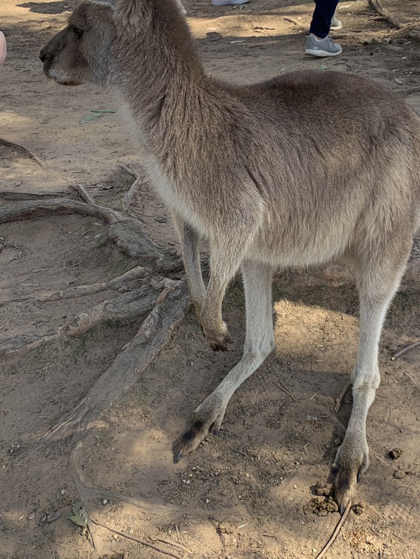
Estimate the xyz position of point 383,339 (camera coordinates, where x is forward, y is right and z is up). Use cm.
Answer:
(281, 65, -23)

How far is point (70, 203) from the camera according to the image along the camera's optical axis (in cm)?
357

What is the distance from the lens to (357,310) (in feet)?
9.70

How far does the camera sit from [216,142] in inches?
86.3

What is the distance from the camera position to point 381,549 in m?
2.09

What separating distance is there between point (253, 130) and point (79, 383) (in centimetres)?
109

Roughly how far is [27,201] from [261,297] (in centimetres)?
155

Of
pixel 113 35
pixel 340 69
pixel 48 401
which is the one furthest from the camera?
pixel 340 69

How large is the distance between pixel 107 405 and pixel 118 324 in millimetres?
441

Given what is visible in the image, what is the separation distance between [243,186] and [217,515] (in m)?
0.96

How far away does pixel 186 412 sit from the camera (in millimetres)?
2567

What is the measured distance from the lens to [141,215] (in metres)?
3.58

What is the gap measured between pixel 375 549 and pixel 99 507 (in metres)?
0.79

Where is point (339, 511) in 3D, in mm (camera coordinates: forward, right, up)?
(2195, 377, -671)

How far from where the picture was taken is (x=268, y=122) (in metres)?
2.26

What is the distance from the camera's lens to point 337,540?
6.95ft

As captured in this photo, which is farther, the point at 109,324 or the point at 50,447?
the point at 109,324

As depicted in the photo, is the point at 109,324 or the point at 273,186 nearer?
the point at 273,186

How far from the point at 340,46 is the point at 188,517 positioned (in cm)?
423

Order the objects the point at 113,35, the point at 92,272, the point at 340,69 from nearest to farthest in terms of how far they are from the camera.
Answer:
the point at 113,35 → the point at 92,272 → the point at 340,69

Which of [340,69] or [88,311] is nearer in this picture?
[88,311]

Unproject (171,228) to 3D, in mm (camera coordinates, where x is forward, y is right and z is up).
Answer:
(3459, -176, 236)

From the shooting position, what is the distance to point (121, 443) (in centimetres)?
240
